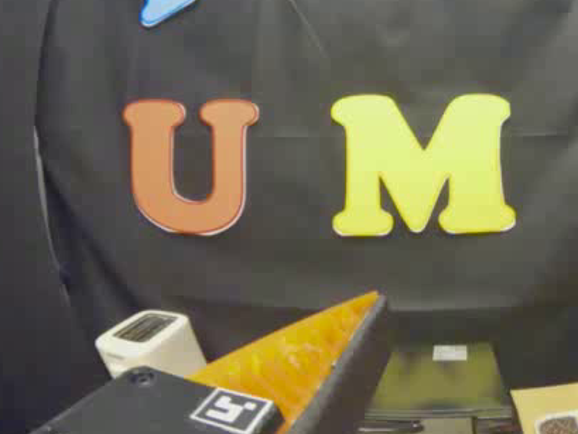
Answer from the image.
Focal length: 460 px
<question>Estimate how far from the lens the spot at pixel <239, 86> is.</question>
<answer>Around 91.7 centimeters.</answer>
<question>Depth of the spot at pixel <320, 47> from the viewer?</question>
<answer>Around 86.2 centimeters.</answer>
<question>Can you tell me which is farther away, the spot at pixel <231, 269> or the spot at pixel <479, 279>?</question>
<answer>The spot at pixel <231, 269>.</answer>
<question>Please determine how far apart the spot at pixel <479, 279> and the spot at pixel <320, 47> are.</question>
<answer>Around 60.2 centimeters.</answer>
<question>I need to know: is the spot at pixel <563, 154> over 47 centimeters from the camera? Write 1 for yes and 0 for no.</question>
<answer>1</answer>
<question>I'm wondering how far the spot at pixel <411, 161> is from the spot at pixel <231, 269>.</question>
<answer>Around 45.0 centimeters.</answer>
